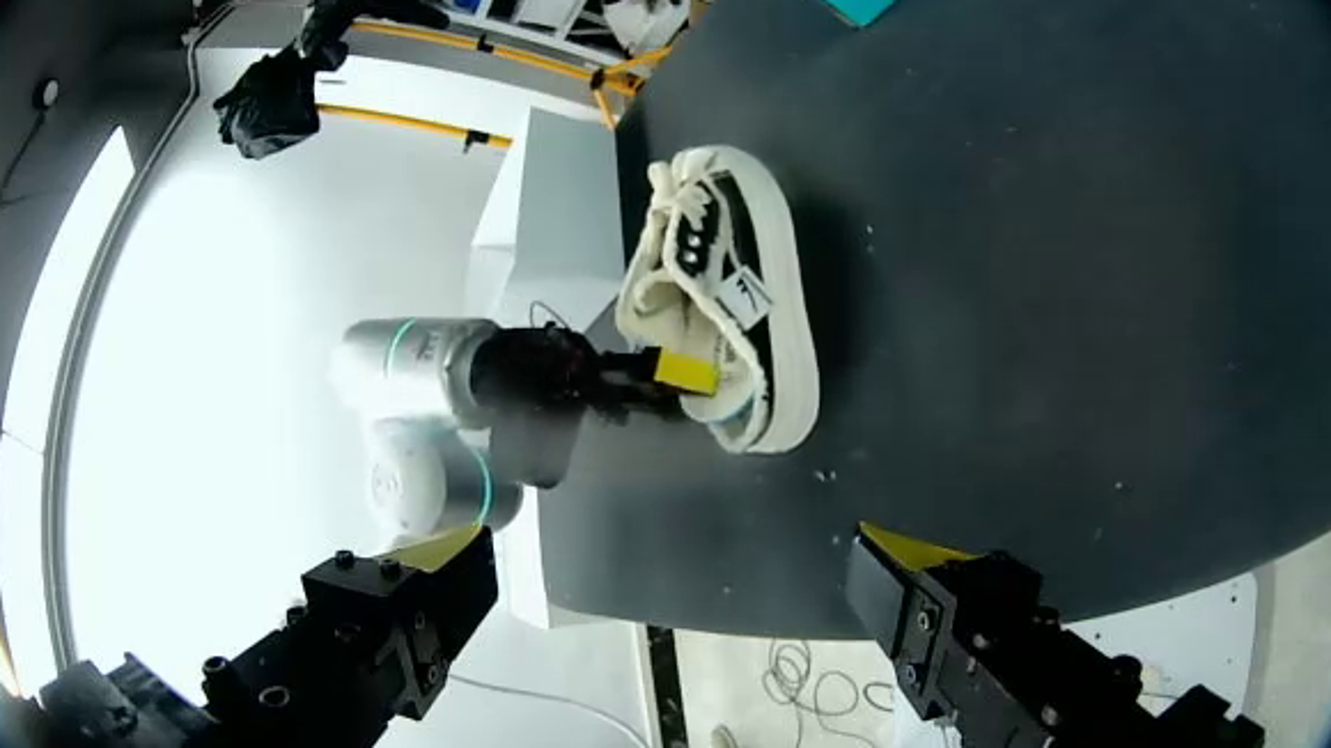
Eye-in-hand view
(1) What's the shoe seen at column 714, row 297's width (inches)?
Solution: The shoe seen at column 714, row 297: about 5.2 inches.
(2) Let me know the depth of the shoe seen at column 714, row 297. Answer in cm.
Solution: It's roughly 30.0 centimeters from the lens.
